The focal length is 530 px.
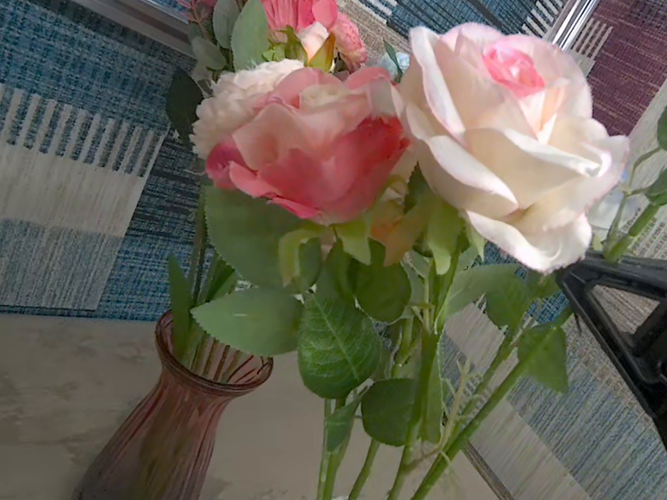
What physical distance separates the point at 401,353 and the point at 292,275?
7.3cm

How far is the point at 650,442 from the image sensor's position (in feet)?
2.366

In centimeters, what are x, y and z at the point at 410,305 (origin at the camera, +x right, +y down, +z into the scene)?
(3.6, 2.3, 23.8)

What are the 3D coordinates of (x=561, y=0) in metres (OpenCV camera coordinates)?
(0.402, -0.412, 0.874)

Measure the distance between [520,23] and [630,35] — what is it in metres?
0.190

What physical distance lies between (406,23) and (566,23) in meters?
0.344

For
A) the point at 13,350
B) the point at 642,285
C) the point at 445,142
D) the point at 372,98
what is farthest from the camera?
the point at 13,350

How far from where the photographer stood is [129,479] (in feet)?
1.583

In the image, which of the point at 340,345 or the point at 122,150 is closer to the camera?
the point at 340,345

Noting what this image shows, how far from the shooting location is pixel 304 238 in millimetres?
225

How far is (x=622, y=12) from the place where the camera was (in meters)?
0.843

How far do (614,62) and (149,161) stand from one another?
0.745 meters

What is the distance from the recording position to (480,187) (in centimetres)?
14.6

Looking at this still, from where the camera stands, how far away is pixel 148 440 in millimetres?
472

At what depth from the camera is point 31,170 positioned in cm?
67.1

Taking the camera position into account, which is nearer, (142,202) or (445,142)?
(445,142)

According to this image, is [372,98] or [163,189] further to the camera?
[163,189]

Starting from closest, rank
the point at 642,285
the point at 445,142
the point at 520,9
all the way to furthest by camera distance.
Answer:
1. the point at 445,142
2. the point at 642,285
3. the point at 520,9

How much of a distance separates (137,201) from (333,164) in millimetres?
614

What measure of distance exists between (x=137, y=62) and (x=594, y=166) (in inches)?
24.32

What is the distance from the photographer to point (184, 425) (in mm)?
464

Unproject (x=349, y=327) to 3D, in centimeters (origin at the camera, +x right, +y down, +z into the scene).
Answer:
(0.9, 3.4, 24.8)

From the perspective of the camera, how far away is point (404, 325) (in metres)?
0.255
